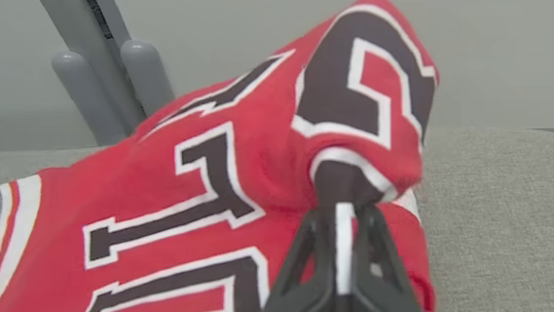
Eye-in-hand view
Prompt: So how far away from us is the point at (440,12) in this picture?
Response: 0.511 m

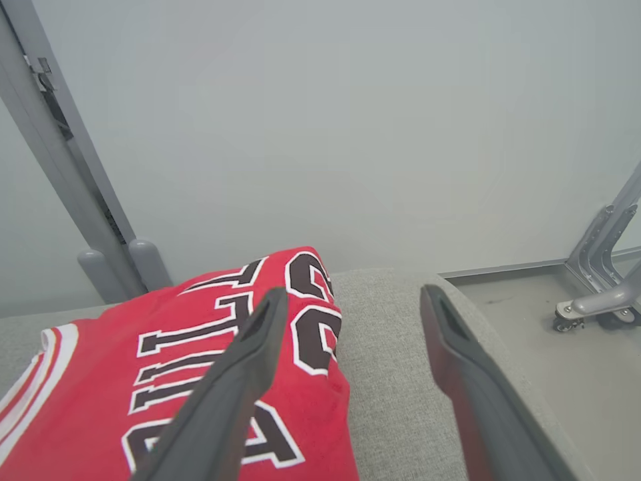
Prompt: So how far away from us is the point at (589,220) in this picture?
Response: 0.707 m

